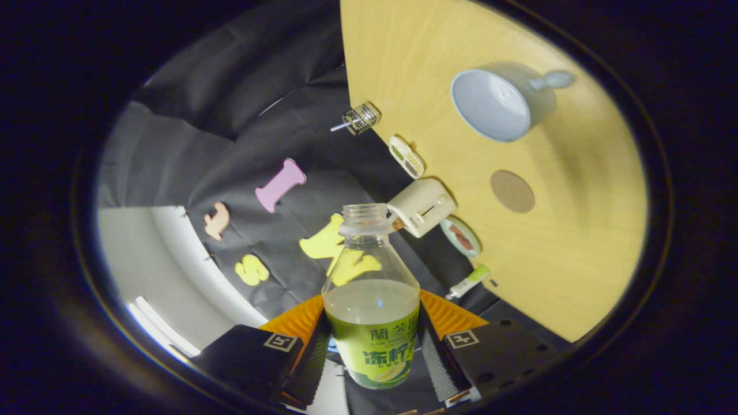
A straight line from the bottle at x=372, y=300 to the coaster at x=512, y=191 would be 33.3 cm long.
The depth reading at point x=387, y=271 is 10.0 cm.
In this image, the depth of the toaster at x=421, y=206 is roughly 51.6 cm.
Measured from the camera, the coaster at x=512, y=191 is 27.4 cm away.
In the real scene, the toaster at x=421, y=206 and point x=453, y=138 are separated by 24.7 cm, point to point.
